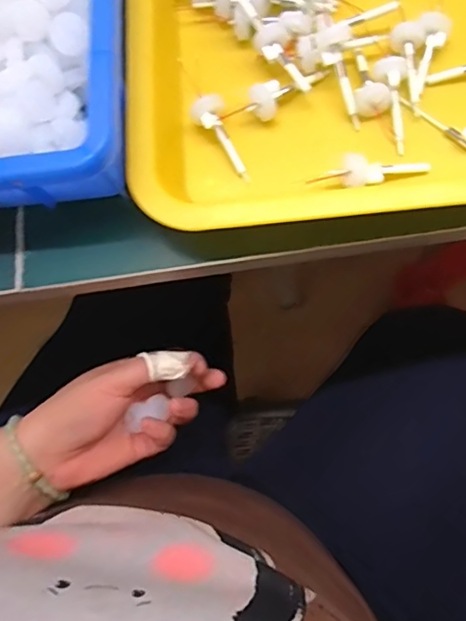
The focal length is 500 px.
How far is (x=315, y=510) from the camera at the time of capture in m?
0.454

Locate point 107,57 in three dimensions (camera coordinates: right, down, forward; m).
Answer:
(-0.061, -0.125, 0.246)

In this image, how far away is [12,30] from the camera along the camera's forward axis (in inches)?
10.80

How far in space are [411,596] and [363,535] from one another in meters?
0.057

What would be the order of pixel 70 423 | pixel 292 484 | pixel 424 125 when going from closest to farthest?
pixel 424 125 → pixel 70 423 → pixel 292 484

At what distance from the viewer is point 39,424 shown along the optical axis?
360 millimetres

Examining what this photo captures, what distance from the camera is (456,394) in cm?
44.4

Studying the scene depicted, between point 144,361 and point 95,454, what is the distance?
0.072 meters

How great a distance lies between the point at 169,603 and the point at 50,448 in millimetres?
142

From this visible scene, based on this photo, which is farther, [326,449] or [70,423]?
[326,449]

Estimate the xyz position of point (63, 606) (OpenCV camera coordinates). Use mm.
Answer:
(-73, 130, 247)

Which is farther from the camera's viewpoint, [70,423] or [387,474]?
[387,474]

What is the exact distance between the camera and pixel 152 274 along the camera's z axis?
0.947 feet

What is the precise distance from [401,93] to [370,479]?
1.064 feet

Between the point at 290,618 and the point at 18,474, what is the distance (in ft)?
0.637

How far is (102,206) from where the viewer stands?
0.962 feet

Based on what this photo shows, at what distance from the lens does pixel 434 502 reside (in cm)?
42.6

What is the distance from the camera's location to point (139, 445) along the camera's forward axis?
1.290 ft

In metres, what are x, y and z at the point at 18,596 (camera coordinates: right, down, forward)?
(-0.093, 0.125, 0.250)

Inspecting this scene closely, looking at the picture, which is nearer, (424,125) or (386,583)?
(424,125)

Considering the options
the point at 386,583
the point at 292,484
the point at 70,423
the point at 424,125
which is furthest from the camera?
the point at 292,484

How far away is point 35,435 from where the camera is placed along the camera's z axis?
0.355 metres

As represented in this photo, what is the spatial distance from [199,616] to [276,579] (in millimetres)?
59
